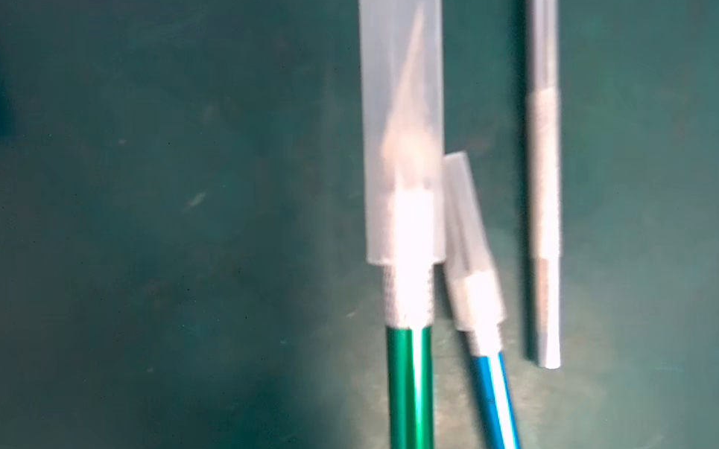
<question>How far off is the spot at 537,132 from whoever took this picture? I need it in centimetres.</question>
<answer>12.8 centimetres</answer>
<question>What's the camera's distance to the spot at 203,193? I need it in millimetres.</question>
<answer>119 millimetres</answer>
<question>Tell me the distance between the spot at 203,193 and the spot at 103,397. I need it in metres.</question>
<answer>0.048 metres</answer>
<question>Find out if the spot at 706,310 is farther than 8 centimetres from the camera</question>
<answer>yep</answer>
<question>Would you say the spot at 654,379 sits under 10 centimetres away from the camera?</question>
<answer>nope</answer>
